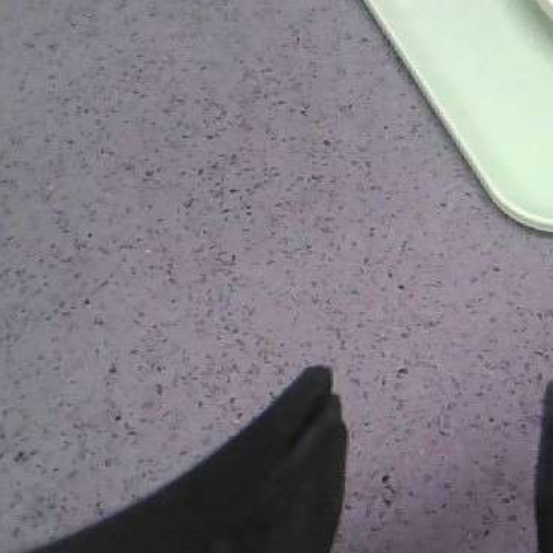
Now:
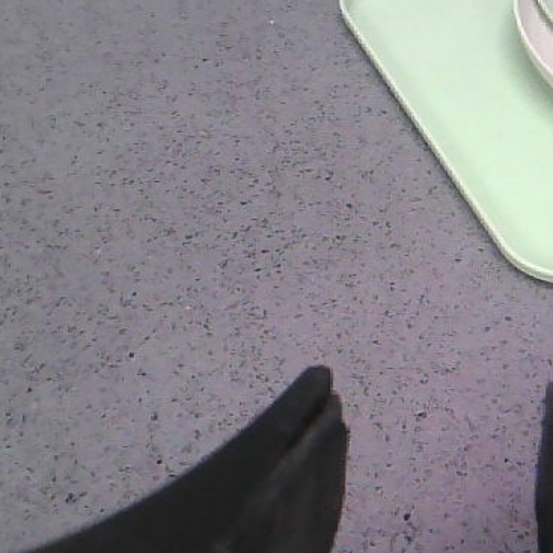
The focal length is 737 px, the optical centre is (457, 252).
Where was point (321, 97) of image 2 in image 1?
[296, 21]
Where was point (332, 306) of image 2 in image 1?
[307, 253]
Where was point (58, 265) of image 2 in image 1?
[5, 202]
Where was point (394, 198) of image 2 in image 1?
[375, 135]
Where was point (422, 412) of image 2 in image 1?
[403, 368]
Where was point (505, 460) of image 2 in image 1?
[491, 419]
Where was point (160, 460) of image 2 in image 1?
[118, 416]
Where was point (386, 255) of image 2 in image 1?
[366, 198]
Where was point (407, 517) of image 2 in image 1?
[386, 479]
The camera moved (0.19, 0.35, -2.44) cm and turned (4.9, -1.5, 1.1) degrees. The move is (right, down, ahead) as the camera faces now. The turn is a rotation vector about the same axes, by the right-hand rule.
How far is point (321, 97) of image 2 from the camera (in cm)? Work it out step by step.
Same point in image 1: (296, 21)
Lens distortion: small
With the camera's turn undone = (296, 21) rotated by (-4.9, 1.5, -1.1) degrees = (316, 92)
Shift in x = 316 - 321 = -5 px, too small to triangulate
Estimated depth: about 42.4 cm
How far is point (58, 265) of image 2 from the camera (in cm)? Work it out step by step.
Same point in image 1: (5, 202)
Lens distortion: small
With the camera's turn undone = (5, 202) rotated by (-4.9, 1.5, -1.1) degrees = (32, 274)
Shift in x = 32 - 58 = -26 px
Pixels from centre = 32 - 457 = -425 px
Depth = (focal length * move right - pixels from centre * move ahead) / shift = (737 * 0.19 - (-425) * (-2.44)) / (-26) = (140.03 - 1037) / (-26) = -896.97 / (-26) = 34.5 cm
